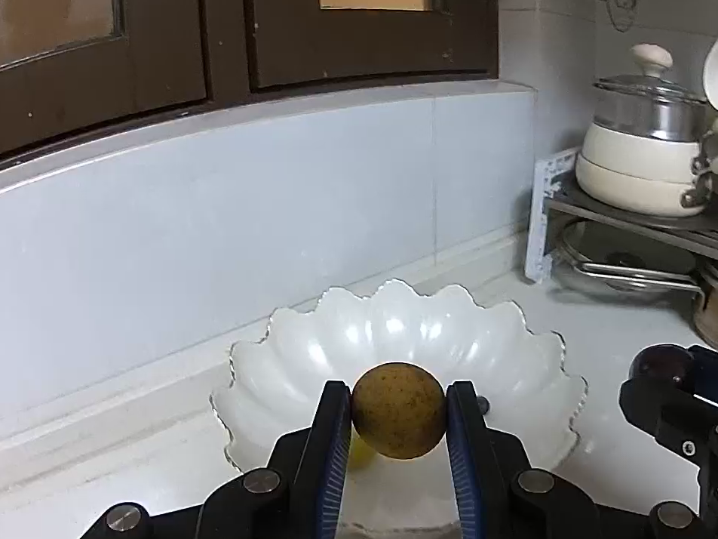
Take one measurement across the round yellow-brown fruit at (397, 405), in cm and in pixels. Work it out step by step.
Physical span ≈ 2.7 cm
Edge pixels: (396, 362), (400, 459)
Apparent span = √((400 - 396)² + (459 - 362)²) = 97 px
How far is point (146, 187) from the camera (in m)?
0.323
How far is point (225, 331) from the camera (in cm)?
41.5
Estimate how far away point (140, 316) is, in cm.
35.5
